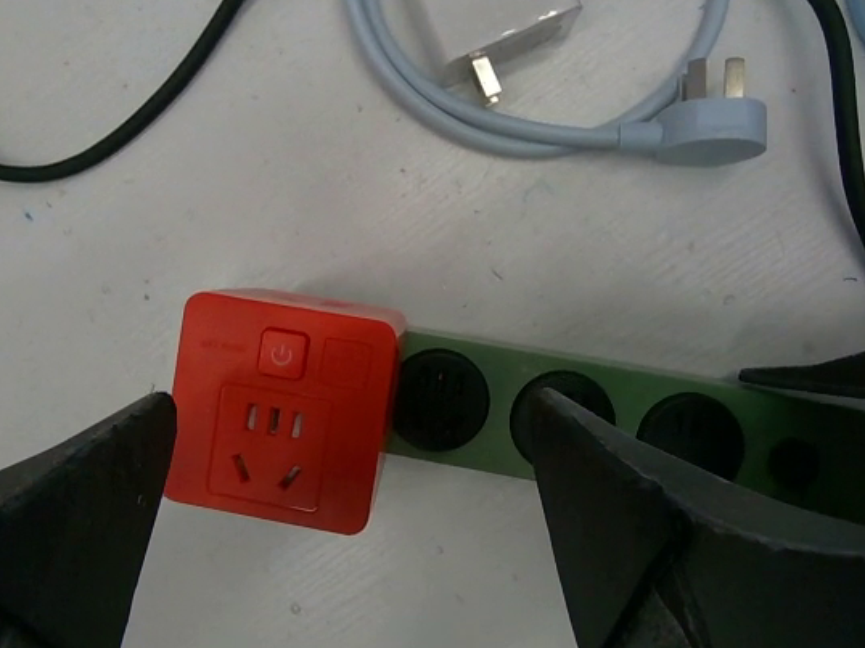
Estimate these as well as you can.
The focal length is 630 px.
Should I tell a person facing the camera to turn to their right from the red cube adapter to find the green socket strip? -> No
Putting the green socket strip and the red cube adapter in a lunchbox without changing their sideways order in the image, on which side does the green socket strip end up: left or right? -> Right
